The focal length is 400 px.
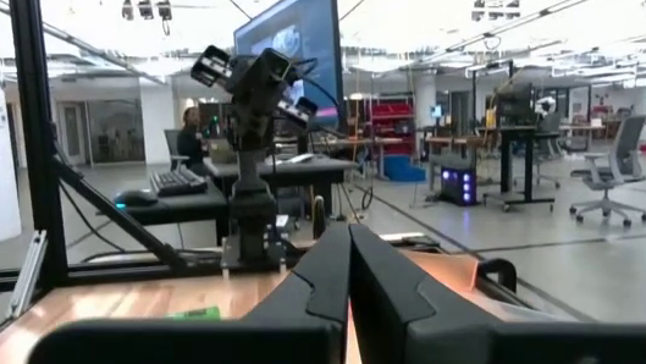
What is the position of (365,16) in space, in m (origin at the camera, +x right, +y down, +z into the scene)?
(0.591, -2.307, 5.492)

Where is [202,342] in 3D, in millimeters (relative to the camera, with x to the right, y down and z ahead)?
(-11, 14, 36)

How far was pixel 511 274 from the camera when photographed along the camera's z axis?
0.690 metres

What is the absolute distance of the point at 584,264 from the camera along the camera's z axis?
127.22 inches

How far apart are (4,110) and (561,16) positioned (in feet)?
22.860

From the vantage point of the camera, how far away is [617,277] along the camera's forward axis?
2981 millimetres

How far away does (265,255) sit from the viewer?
2.547 ft

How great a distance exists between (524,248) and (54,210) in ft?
12.426

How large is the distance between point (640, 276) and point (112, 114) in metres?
5.647

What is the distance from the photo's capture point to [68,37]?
480.5cm

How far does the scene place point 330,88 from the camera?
110.2 centimetres

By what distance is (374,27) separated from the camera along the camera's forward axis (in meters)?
5.557

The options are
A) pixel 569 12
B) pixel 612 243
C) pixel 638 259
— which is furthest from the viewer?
pixel 569 12

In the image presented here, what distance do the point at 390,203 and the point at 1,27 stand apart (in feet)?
15.312

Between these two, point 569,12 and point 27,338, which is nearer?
point 27,338

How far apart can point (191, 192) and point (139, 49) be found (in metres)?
4.615

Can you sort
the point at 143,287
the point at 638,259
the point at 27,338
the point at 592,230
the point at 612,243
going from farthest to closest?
the point at 592,230 → the point at 612,243 → the point at 638,259 → the point at 143,287 → the point at 27,338

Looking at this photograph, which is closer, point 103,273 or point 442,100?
point 103,273

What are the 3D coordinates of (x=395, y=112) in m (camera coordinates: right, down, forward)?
(1.063, -1.026, 5.917)

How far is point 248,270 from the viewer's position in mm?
753

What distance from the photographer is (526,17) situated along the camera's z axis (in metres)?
5.733

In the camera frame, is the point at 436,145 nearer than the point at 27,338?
No

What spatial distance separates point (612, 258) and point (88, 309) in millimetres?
3930
